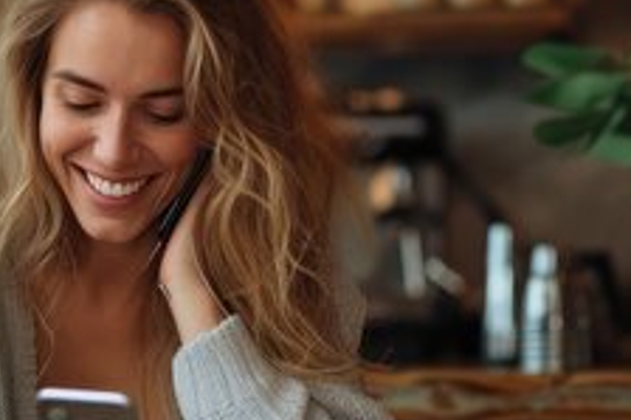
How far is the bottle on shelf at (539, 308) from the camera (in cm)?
383.4
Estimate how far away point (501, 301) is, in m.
4.430
